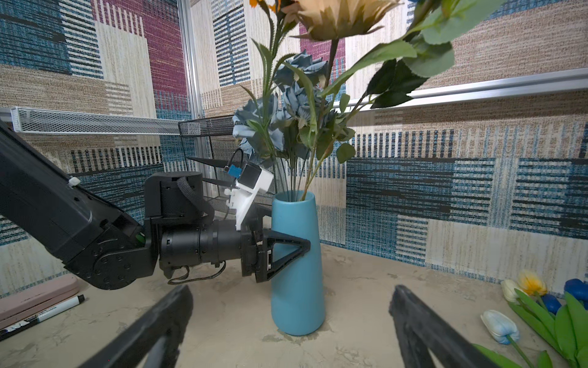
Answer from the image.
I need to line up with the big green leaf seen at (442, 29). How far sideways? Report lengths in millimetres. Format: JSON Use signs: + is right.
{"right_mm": 156}
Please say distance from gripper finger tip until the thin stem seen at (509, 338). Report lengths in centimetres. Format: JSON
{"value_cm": 42.7}
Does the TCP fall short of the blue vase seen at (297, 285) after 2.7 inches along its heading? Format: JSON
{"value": true}
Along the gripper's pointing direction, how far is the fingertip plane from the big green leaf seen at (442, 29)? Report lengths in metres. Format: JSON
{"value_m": 0.188}
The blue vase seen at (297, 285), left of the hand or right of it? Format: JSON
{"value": "right"}
